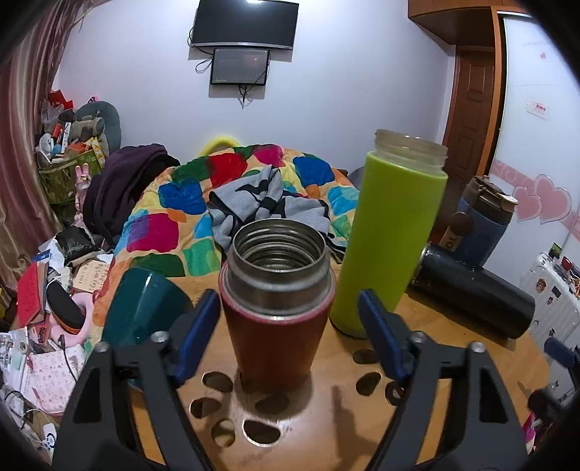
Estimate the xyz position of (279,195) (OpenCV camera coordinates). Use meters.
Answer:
(-0.031, -0.117, 0.660)

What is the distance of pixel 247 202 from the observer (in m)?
0.600

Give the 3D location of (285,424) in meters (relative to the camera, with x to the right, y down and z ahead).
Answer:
(-0.004, 0.142, 0.122)

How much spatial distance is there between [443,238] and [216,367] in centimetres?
30.5

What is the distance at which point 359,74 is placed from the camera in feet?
4.864

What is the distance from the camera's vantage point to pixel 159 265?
40.5 cm

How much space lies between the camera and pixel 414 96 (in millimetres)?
1661

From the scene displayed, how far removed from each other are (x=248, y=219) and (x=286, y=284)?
0.511 m

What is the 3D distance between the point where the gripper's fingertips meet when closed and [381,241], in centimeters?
7.1

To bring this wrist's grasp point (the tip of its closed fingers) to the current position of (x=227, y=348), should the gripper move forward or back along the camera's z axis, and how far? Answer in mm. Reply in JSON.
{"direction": "forward", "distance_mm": 47}

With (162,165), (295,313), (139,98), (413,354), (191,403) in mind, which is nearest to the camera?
(413,354)

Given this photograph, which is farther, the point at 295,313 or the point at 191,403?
the point at 191,403

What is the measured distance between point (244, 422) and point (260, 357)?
79 millimetres

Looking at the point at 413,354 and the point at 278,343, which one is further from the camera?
the point at 278,343

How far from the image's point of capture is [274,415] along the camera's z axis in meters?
0.128

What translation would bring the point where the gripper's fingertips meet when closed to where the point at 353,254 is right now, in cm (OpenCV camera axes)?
(5.0, -2.0, 3.7)

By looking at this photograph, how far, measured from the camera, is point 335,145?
1829mm

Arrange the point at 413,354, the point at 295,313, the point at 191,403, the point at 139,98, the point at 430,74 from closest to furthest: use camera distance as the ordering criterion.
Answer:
the point at 413,354 → the point at 295,313 → the point at 191,403 → the point at 139,98 → the point at 430,74

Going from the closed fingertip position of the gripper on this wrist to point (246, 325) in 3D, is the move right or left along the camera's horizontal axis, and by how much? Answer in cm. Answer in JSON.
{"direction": "left", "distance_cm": 1.9}

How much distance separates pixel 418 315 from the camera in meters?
0.220

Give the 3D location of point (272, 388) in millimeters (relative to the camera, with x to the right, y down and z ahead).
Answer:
(-13, 120, 143)

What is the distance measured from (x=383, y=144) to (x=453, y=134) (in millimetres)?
2591

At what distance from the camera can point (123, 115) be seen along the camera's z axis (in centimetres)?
120.1

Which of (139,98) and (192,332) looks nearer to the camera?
(192,332)

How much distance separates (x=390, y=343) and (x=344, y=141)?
6.608ft

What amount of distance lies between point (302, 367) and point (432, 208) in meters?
0.136

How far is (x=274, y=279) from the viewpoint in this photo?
87mm
